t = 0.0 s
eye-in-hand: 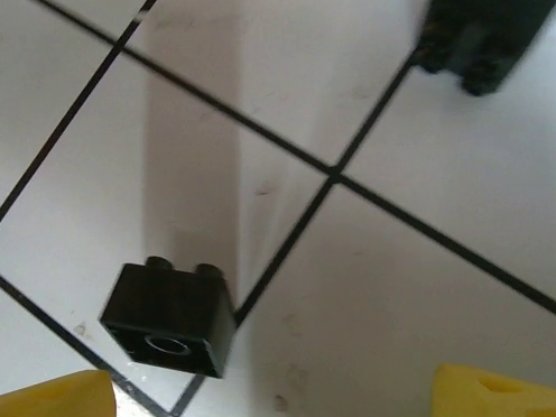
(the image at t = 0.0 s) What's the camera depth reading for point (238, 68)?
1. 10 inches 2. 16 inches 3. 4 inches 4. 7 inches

4. 7 inches

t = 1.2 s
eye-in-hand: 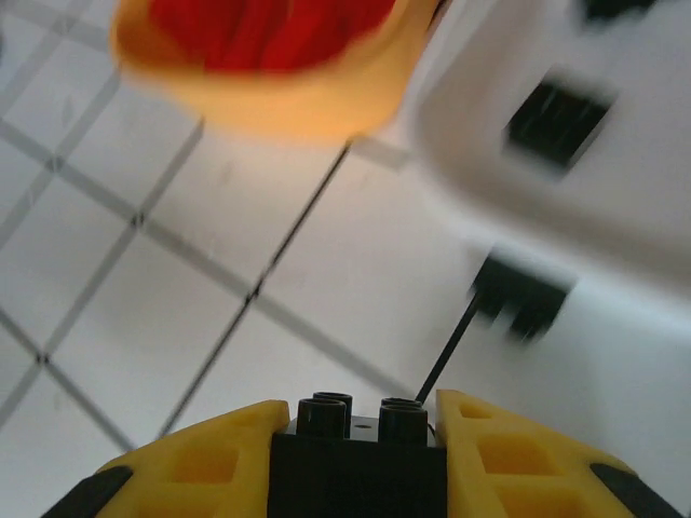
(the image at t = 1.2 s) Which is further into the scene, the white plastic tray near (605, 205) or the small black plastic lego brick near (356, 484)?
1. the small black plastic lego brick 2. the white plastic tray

2. the white plastic tray

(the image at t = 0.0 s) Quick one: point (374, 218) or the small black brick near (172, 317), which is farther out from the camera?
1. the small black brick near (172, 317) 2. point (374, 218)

2. point (374, 218)

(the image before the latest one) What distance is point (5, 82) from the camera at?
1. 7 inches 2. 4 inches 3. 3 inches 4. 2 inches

1. 7 inches

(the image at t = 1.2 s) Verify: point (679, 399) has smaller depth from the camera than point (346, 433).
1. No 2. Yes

1. No

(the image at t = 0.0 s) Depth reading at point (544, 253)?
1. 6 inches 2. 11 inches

1. 6 inches

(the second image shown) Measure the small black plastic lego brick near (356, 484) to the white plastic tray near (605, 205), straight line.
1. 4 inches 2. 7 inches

2. 7 inches

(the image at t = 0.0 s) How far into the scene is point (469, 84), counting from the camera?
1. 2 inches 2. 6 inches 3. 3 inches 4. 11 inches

2. 6 inches

